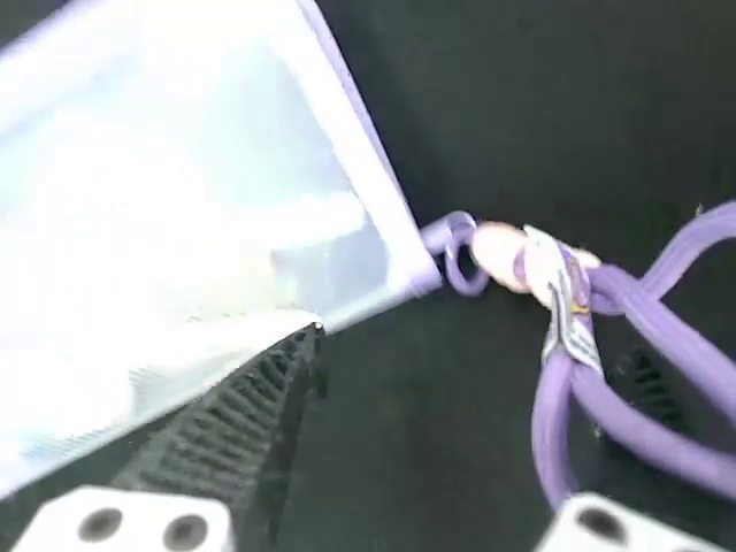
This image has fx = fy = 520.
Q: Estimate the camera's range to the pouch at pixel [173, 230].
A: Around 7.8 inches.
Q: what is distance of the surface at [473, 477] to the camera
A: Estimated at 8.0 inches.
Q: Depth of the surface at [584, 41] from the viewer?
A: About 7.0 inches from the camera.
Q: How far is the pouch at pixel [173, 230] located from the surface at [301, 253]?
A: roughly 2.0 inches
